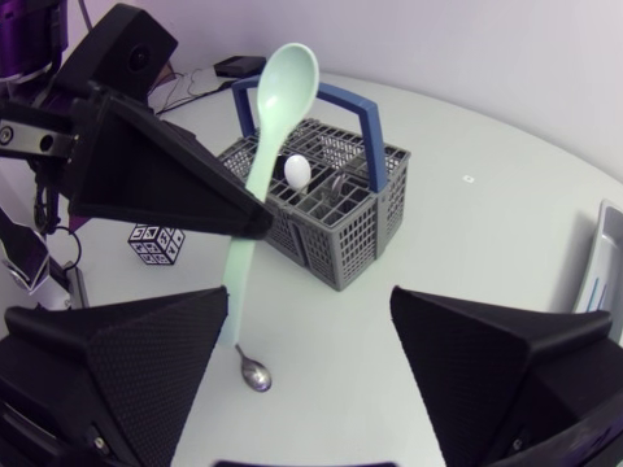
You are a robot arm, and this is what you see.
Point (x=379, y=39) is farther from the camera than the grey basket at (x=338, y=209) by 37.8 cm.
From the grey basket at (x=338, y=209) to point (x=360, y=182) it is 4.3 cm.
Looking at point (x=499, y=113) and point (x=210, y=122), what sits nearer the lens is point (x=499, y=113).
